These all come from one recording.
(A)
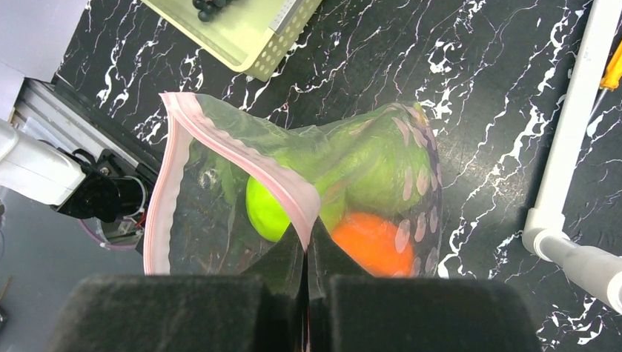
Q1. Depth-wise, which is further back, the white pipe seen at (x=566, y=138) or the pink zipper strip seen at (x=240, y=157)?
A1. The white pipe

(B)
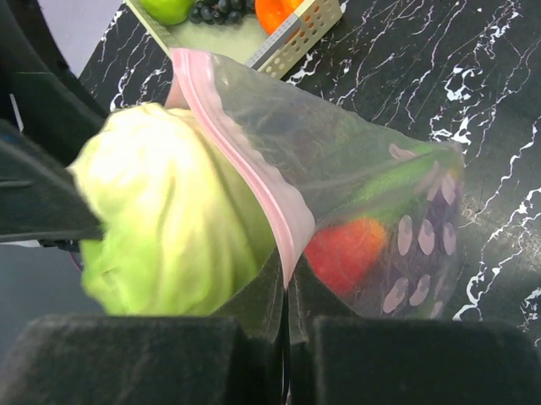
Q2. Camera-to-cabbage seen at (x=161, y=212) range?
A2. 13.2 cm

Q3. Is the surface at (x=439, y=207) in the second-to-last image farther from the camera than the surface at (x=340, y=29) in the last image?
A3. No

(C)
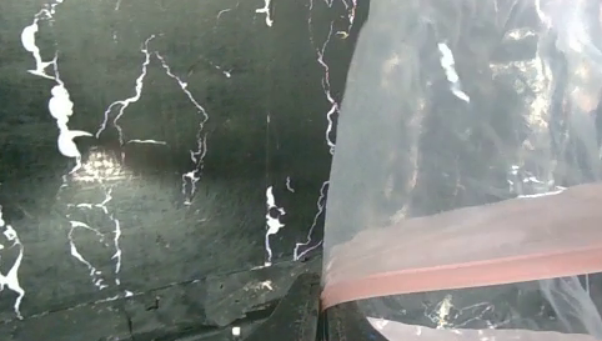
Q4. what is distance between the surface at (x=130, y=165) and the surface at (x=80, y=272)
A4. 5.3 cm

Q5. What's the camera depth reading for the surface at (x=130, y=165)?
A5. 24.5 cm

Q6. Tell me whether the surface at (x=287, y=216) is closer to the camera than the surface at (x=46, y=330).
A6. No

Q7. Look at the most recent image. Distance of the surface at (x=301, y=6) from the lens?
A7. 27.1 cm

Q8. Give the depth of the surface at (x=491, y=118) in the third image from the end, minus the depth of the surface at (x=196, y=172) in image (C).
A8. 12.2 cm

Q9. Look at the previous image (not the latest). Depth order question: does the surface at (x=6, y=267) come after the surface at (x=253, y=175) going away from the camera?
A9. Yes

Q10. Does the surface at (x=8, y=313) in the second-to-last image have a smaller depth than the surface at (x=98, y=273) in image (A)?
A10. No

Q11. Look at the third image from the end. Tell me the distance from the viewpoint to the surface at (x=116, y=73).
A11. 54.3 cm

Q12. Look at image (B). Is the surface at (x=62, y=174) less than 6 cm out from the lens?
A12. No

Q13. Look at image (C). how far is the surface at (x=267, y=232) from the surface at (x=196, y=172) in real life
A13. 5.3 cm

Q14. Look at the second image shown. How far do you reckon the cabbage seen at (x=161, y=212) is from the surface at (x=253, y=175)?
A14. 4.0 cm

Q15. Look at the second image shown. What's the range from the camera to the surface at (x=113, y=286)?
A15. 13.9 cm

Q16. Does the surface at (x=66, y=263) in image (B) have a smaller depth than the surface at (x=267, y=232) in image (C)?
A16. No

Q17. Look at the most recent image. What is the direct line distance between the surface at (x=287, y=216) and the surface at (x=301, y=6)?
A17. 10.7 cm

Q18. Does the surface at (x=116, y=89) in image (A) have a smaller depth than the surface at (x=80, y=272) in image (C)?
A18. No

